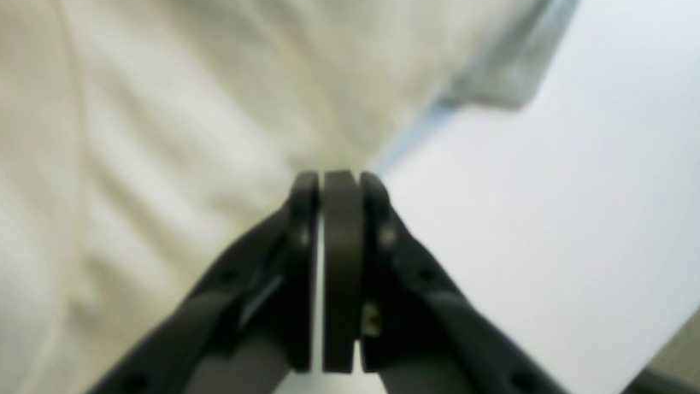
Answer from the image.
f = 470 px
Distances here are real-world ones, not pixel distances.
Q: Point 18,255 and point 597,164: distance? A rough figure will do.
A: ~189 millimetres
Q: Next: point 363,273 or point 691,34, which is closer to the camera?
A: point 363,273
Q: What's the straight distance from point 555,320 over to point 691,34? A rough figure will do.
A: ~108 millimetres
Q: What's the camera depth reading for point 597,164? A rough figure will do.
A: ~161 millimetres
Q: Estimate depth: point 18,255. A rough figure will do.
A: ~138 millimetres
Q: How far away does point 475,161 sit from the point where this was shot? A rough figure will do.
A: ~157 millimetres
